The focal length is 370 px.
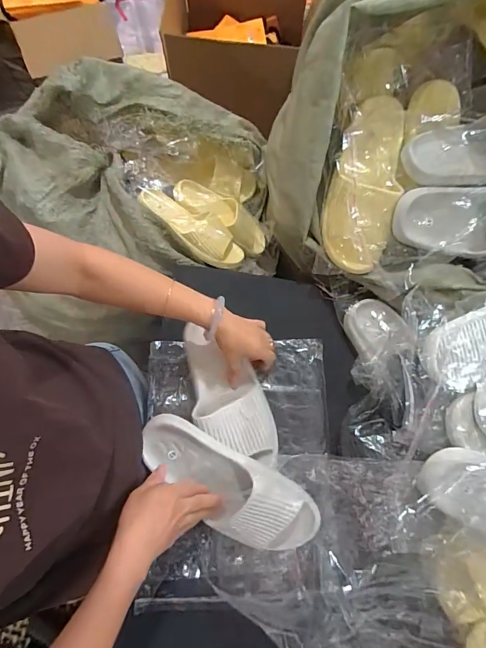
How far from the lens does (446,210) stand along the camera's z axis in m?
0.54

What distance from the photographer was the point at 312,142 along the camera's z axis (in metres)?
0.53

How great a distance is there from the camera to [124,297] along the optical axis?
0.46m

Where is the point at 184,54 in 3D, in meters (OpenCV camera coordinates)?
(-0.184, -0.851, 1.174)

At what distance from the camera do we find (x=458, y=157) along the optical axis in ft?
1.74

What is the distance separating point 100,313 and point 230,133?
49.0 centimetres

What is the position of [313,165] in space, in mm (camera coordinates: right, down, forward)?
(104, -232, 544)

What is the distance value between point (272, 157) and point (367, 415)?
1.982 feet

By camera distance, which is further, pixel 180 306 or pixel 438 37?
pixel 438 37

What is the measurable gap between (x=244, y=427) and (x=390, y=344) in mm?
255

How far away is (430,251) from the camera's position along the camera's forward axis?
570 mm

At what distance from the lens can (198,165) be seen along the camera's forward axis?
2.827 feet

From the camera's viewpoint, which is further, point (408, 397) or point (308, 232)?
point (308, 232)

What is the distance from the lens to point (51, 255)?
0.40 meters

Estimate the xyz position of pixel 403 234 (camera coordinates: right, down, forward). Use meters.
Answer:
(0.247, -0.138, 0.571)

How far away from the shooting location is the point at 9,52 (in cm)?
183.9

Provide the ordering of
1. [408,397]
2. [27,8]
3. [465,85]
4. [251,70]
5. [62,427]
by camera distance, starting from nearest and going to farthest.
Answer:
[62,427] → [408,397] → [465,85] → [251,70] → [27,8]

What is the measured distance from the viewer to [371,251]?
604 millimetres

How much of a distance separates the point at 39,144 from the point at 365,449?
2.701ft

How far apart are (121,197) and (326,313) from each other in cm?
44.2

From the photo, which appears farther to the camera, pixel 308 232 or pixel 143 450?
pixel 308 232

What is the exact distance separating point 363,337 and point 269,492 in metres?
0.29

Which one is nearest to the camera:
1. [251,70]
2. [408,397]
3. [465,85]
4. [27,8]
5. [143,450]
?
[408,397]
